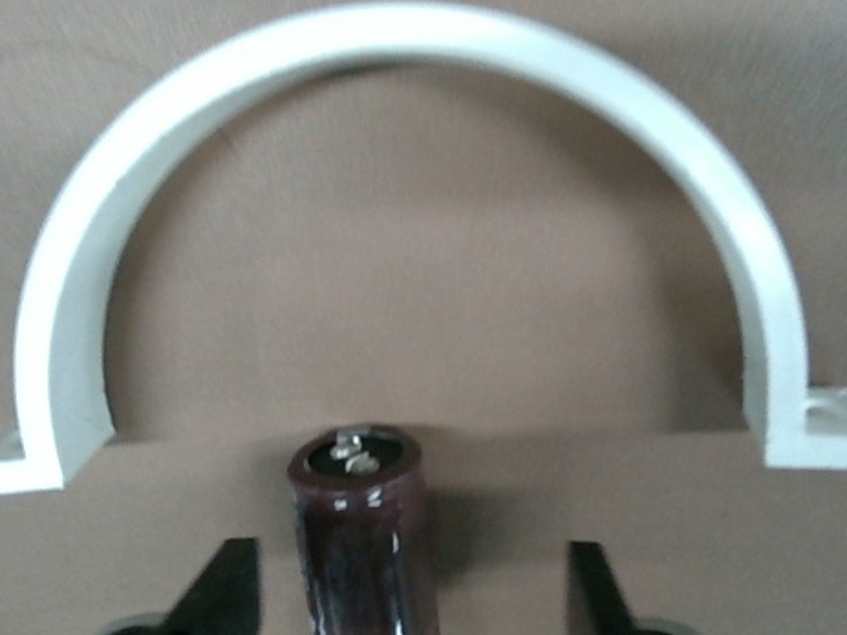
Q: Express the white curved clamp's location in a fingertip-centered frame whose axes match the camera (x forward, y right, z up). Units: centimeters.
A: (-2.2, 8.1, 4.2)
Q: where's the dark brown cylindrical capacitor relative to the fingertips? xyz in centimeters, axes x forward, y right, z up
A: (-2.1, -0.8, 2.6)
